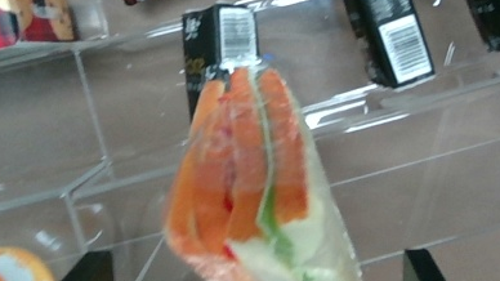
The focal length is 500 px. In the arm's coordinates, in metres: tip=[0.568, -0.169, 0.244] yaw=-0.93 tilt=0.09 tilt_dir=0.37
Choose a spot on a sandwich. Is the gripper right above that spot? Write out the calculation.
Sandwich: pixel (257, 208)
Where the gripper would land: (263, 253)
Gap right in the picture ≈ -0.003 m
Gap up in the picture ≈ 0.013 m
Picture right, in the arm's axes = (cos(yaw), sin(yaw)) = (cos(-0.93), sin(-0.93)) = (0.598, -0.802)
Picture up, in the arm's axes = (-sin(yaw), cos(yaw)) = (0.802, 0.598)
Move = gap right × picture right + gap up × picture up = -0.003 × (0.598, -0.802) + 0.013 × (0.802, 0.598) = (0.009, 0.010) m
Target = tip + move = (0.568, -0.169) + (0.009, 0.010) = (0.577, -0.159) m
Length of the move = √(0.009² + 0.010²) = 0.013 m
Lined up (within 0.02 m)? 0.013 < 0.02, so yes
